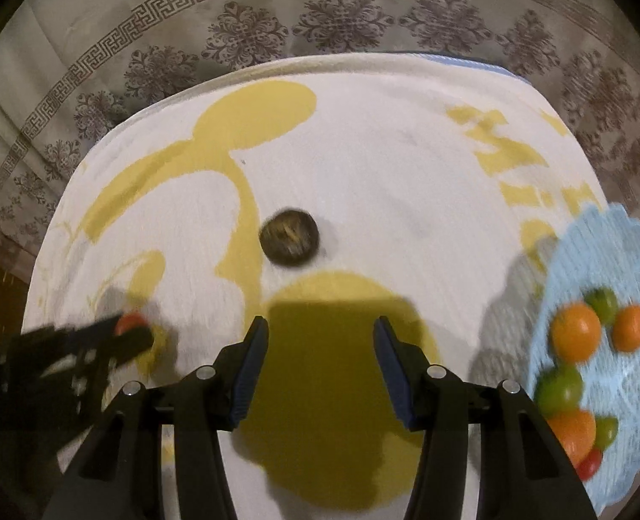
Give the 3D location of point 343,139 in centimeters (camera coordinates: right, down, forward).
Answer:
(2.0, -10.3, 20.4)

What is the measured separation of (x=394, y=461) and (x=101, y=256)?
1.048ft

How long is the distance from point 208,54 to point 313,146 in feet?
0.97

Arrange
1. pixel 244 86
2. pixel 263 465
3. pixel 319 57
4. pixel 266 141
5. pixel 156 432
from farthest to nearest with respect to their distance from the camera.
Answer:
pixel 244 86 > pixel 319 57 > pixel 266 141 > pixel 263 465 > pixel 156 432

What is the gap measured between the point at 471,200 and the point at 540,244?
64mm

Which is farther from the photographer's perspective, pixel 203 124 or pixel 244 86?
pixel 244 86

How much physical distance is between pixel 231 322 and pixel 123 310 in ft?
0.39

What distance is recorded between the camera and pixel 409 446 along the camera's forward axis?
11.5 centimetres

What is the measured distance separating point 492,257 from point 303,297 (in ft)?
0.42

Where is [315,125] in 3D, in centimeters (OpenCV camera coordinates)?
(-0.4, -12.4, 21.8)

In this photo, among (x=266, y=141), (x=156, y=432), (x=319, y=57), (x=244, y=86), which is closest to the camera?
(x=156, y=432)

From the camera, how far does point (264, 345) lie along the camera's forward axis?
0.11 meters

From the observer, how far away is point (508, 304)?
0.427 ft

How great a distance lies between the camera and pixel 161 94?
34.9 centimetres

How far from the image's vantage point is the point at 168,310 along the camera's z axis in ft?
0.58

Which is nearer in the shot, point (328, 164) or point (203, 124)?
point (328, 164)

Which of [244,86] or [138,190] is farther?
[244,86]

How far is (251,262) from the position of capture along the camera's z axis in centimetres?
17.8

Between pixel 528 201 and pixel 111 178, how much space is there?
1.492 ft

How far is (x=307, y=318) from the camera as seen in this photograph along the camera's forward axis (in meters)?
0.16

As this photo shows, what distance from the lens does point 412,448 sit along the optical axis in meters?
0.11

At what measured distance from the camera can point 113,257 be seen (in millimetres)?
205

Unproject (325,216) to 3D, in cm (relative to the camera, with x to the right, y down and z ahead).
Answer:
(0.4, -3.1, 18.0)
